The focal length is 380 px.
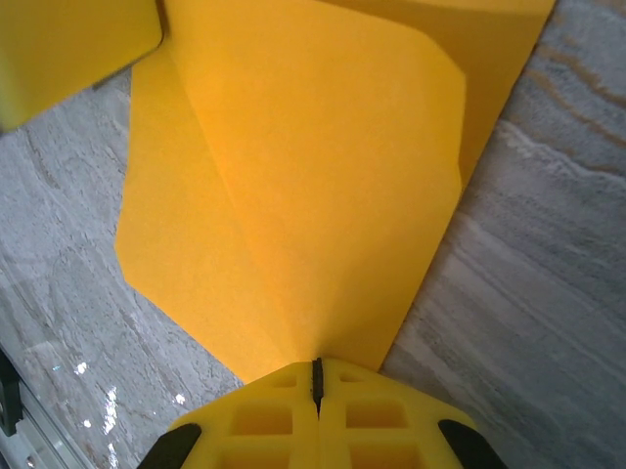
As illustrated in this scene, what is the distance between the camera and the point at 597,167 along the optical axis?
0.054m

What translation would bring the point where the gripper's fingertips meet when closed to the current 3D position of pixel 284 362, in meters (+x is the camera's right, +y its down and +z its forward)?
(-0.009, -0.002, 0.006)

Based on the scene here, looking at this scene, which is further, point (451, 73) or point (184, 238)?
point (184, 238)

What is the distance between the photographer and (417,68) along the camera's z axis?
6.2cm

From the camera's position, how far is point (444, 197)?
0.066 metres

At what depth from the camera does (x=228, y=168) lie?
0.092 m

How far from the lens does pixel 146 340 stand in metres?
0.145

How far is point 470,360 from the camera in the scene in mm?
72

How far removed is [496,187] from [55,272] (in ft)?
0.649

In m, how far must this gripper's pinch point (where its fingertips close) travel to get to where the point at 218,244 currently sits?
0.043

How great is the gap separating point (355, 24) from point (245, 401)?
0.071 meters

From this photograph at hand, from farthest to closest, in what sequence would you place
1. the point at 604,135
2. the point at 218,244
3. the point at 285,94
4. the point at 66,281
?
1. the point at 66,281
2. the point at 218,244
3. the point at 285,94
4. the point at 604,135

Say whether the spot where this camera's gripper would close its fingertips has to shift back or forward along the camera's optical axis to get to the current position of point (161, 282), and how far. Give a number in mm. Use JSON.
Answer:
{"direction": "forward", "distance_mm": 32}

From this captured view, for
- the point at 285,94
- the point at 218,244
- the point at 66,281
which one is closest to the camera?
the point at 285,94

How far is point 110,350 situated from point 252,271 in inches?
4.33

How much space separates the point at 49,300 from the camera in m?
0.197

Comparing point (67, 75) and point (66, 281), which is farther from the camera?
point (66, 281)

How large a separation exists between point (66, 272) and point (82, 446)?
0.391 ft

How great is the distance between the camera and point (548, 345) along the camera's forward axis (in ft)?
0.207

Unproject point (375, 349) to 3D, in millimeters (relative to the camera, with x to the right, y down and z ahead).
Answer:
(13, 25, 83)

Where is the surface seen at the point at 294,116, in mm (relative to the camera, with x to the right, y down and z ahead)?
(-4, -24, 77)

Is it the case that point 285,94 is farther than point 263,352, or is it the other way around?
point 263,352

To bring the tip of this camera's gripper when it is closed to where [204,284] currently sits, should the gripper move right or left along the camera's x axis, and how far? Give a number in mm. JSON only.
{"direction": "left", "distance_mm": 33}

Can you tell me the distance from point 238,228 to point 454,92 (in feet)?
0.192

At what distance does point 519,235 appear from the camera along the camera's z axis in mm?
62

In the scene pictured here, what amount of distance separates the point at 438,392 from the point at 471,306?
0.021 metres

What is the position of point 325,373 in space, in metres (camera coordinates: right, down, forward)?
(0.002, 0.030, 0.082)
